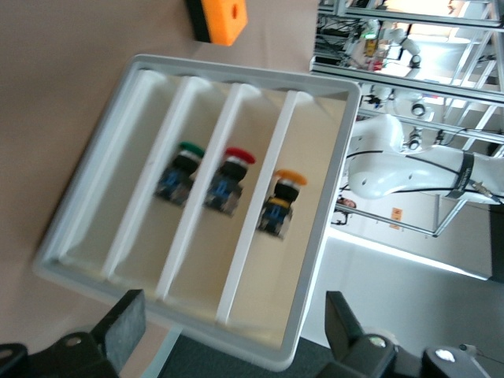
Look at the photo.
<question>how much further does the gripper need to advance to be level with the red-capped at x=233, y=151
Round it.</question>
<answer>21 centimetres</answer>
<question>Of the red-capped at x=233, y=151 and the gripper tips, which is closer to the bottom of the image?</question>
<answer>the gripper tips</answer>
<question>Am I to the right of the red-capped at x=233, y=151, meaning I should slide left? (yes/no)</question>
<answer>yes</answer>
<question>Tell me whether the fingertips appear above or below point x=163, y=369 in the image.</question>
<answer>above</answer>
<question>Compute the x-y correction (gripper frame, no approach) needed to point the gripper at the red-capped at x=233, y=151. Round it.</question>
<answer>2 centimetres to the left, 9 centimetres up</answer>
